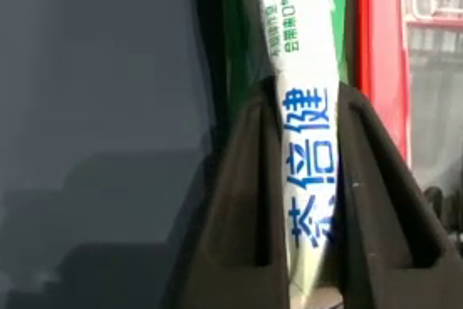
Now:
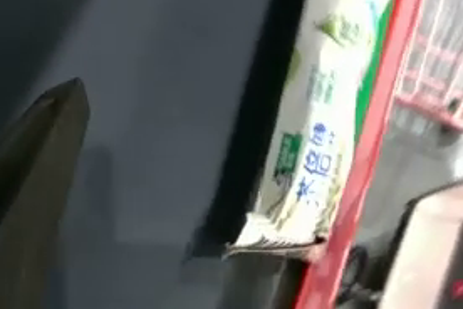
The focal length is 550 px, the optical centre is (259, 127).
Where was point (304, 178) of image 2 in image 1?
[300, 191]
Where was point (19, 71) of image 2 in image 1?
out of view
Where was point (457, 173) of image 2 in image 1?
out of view
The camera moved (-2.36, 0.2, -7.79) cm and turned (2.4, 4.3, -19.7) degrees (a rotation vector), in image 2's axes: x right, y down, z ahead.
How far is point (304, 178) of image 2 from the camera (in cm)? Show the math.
Same point in image 1: (300, 191)
Lens distortion: small
Without the rotation = (300, 191) rotated by (-2.4, -4.3, 19.7) degrees = (232, 217)
Disparity in x = 232 - 304 = -72 px
Pixels from centre = 232 - 259 = -27 px
Depth = (focal length · move right - pixels from centre · move ahead) / disparity = (550 · (-2.36) - (-27) · (-7.79)) / (-72) = (-1298 - 210.33) / (-72) = -1508.33 / (-72) = 20.9 cm
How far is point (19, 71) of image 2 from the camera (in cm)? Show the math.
Same point in image 1: out of view, so can't triangulate
Estimated depth ≈ 25.8 cm
